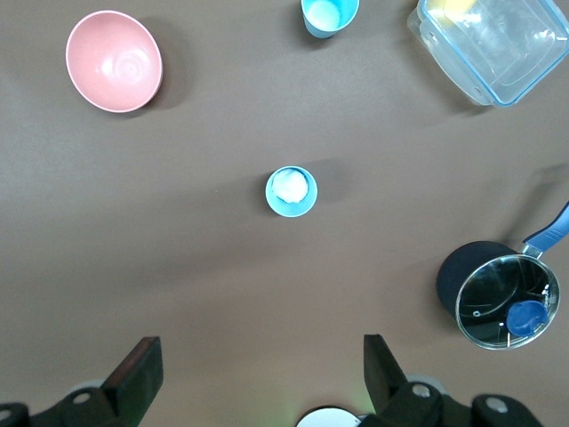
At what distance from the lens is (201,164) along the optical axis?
0.575 metres

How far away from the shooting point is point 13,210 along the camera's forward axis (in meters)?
0.587

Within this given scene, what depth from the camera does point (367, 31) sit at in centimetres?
52.9

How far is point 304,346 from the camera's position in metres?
0.665

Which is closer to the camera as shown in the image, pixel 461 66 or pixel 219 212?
pixel 461 66

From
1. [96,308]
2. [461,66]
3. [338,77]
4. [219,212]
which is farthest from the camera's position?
[96,308]

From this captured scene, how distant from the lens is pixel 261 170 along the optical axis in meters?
0.580

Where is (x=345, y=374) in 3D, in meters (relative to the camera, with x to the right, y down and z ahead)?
(0.117, 0.317, 0.683)

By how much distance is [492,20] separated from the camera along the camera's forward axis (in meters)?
0.482

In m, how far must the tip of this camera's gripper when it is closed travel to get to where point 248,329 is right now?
0.519

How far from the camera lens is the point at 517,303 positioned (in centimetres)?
51.3

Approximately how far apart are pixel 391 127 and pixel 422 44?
0.436 feet

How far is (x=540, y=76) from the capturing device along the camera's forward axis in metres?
0.476

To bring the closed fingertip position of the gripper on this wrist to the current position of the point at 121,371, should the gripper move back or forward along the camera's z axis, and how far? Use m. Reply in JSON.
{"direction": "back", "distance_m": 0.044}

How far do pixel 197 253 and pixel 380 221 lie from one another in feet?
1.082

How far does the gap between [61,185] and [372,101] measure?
0.537m

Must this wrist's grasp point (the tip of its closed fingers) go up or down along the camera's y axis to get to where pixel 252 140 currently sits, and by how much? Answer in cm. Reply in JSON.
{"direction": "up", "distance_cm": 18.2}

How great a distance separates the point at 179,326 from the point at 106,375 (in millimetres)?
188

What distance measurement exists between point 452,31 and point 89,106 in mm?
564

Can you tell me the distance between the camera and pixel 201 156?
0.572 metres

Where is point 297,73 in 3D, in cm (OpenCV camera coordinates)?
(1.7, -22.4, 54.3)

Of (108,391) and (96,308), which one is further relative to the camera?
(96,308)

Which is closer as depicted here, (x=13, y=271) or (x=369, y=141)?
(x=369, y=141)

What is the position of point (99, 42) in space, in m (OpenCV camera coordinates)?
(-0.279, -0.257, 0.506)

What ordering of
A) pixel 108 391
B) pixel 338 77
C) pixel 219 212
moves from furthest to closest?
1. pixel 219 212
2. pixel 338 77
3. pixel 108 391

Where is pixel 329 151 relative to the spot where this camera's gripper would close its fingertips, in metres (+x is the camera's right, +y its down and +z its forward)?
(0.082, -0.165, 0.410)

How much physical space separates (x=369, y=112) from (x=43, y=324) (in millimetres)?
706
